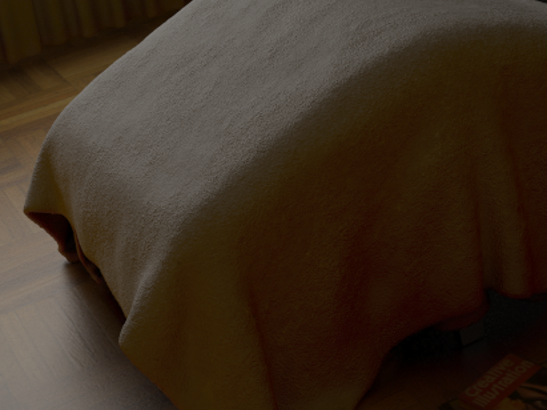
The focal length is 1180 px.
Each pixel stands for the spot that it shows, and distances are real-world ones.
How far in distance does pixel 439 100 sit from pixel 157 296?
50 centimetres

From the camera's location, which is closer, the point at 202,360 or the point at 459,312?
the point at 202,360

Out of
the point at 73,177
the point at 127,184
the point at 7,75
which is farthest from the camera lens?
the point at 7,75

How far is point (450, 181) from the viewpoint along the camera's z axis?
179 cm

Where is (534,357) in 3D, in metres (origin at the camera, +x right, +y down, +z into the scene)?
(0.39, 0.22, 1.90)

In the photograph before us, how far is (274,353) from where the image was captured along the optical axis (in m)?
1.79

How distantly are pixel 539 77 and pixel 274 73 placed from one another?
40cm

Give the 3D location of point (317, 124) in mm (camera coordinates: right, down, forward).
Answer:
(63, -115, 1699)

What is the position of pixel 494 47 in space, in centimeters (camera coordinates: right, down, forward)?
(33, -24, 178)

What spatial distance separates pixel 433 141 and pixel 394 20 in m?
0.20

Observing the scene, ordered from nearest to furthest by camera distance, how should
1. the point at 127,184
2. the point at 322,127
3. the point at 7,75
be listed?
1. the point at 322,127
2. the point at 127,184
3. the point at 7,75

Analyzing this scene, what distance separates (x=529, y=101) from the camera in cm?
184

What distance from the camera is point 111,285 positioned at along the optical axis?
1.89 metres

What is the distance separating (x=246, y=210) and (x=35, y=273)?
2.67 ft

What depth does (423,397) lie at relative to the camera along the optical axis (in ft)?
6.11

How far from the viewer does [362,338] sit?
1856mm

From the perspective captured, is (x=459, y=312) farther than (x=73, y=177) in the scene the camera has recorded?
No

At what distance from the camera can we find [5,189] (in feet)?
8.87

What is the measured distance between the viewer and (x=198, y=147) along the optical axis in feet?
5.84

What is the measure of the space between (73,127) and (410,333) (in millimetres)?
662

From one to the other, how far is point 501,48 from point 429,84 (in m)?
0.14

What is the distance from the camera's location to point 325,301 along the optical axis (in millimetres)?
1785

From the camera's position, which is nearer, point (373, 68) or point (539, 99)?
point (373, 68)
